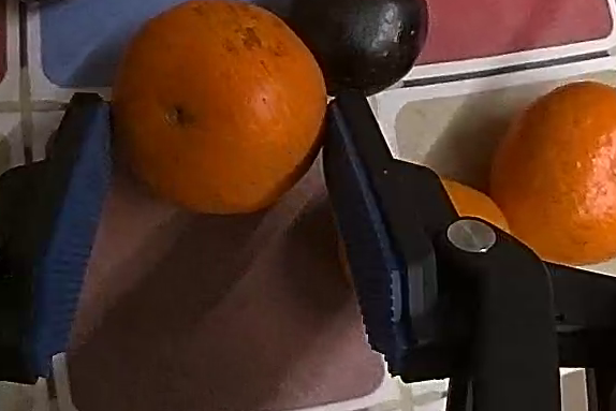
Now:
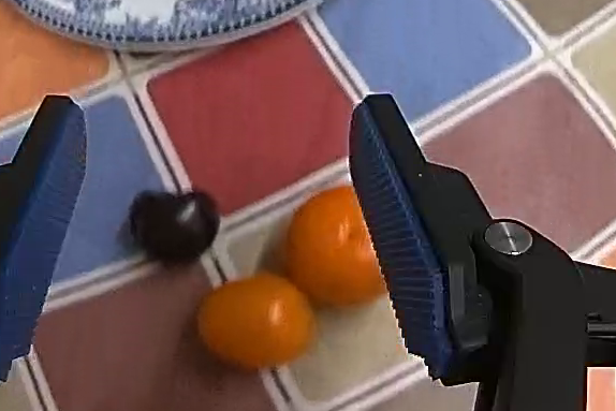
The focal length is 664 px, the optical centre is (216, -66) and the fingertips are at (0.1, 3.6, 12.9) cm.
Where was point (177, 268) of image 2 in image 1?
[340, 93]
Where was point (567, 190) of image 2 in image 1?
out of view
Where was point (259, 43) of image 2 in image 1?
out of view
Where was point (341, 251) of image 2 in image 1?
[598, 186]
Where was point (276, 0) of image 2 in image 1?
out of view
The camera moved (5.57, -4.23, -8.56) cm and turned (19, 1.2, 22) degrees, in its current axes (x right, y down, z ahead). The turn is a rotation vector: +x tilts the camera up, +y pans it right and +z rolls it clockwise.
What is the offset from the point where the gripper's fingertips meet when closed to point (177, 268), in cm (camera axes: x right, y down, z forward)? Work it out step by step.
Match in image 1: (340, 93)
Lens distortion: noticeable, but triangulation still works here
With the camera's turn undone = (340, 93) rotated by (-19, -1.2, -22) degrees = (444, 281)
Disparity in x = 444 - 177 = 267 px
Pixels from centre = 444 - 216 = 228 px
Depth = (focal length × move right - pixels from centre × move ahead) / disparity = (664 × 5.57 - 228 × (-8.56)) / 267 = (3698.48 - (-1951.68)) / 267 = 5650.16 / 267 = 21.2 cm
Right of the camera ≈ -1.4 cm
Down from the camera ≈ 11.8 cm
Offset = (right, down, depth) - fingertips = (-1.4, 11.8, 21.2) - (0.1, 3.6, 12.9) = (-1.5, 8.2, 8.3) cm
Would closing now pinch that exact spot? no
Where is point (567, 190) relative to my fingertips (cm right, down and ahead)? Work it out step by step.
Match in image 1: out of view, so can't triangulate
Estimated depth ≈ 20.5 cm
Right of the camera ≈ 12.8 cm
Down from the camera ≈ 9.4 cm
Offset = (right, down, depth) - fingertips = (12.8, 9.4, 20.5) - (0.1, 3.6, 12.9) = (12.7, 5.8, 7.6) cm
Would closing now pinch that exact spot? no
